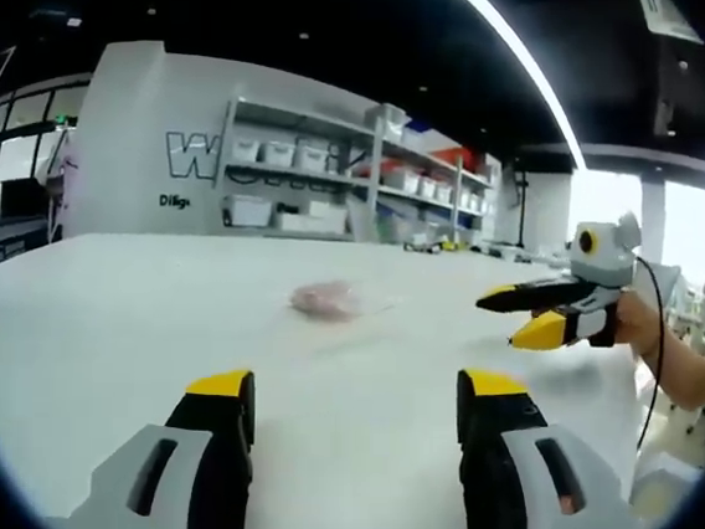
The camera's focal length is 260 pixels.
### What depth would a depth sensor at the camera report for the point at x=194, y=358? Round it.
7 inches

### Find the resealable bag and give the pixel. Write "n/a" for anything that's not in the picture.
x=325, y=298

